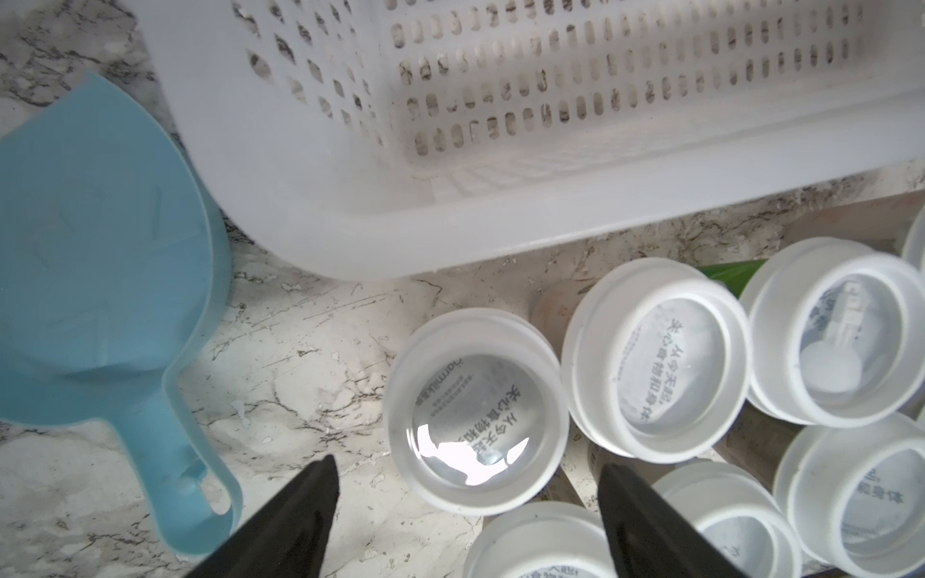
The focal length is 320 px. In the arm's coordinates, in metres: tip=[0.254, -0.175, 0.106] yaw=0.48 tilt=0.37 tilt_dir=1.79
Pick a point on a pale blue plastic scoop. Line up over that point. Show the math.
Pale blue plastic scoop: pixel (99, 276)
Spot straight below the gripper: (461, 439)
Offset right in the image ~ -0.177 m
Offset up in the image ~ 0.052 m
Image right, in the arm's axes = (cos(yaw), sin(yaw)) = (cos(0.48), sin(0.48)) = (0.887, 0.462)
Image up, in the arm's axes = (-sin(yaw), cos(yaw)) = (-0.462, 0.887)
Move = offset right * image right + offset up * image up = -0.177 * (0.887, 0.462) + 0.052 * (-0.462, 0.887) = (-0.181, -0.036) m
Target = tip + move = (0.254, -0.175) + (-0.181, -0.036) = (0.073, -0.211) m
Length of the move = sqrt((-0.181)**2 + (-0.036)**2) = 0.185 m
Lined up before moving (within 0.02 m)? 0.185 >= 0.02, so no
